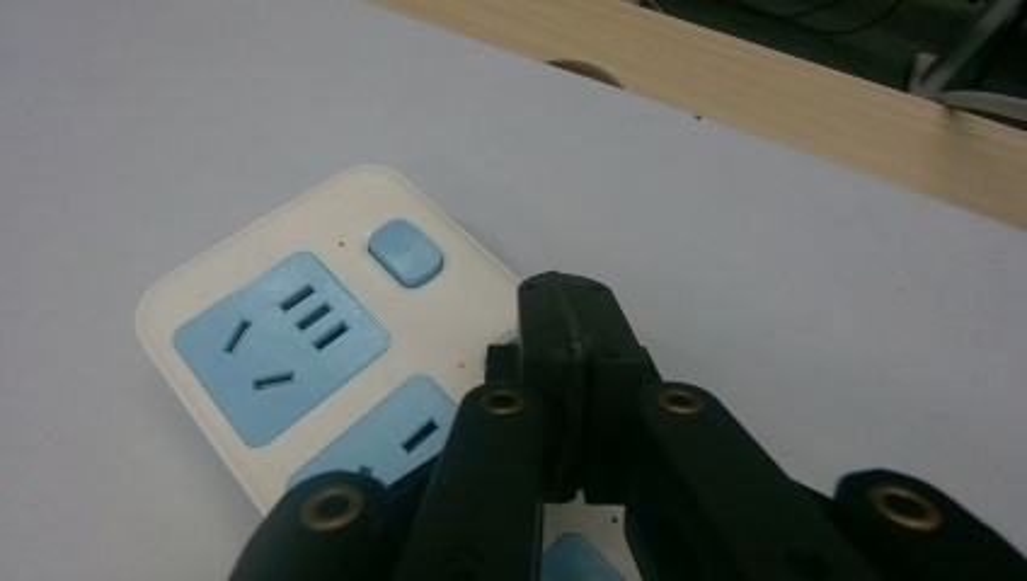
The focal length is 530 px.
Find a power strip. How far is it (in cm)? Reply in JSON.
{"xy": [318, 330], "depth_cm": 11.2}
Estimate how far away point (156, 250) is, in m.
0.155
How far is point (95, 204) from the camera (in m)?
0.162
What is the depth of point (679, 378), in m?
0.145
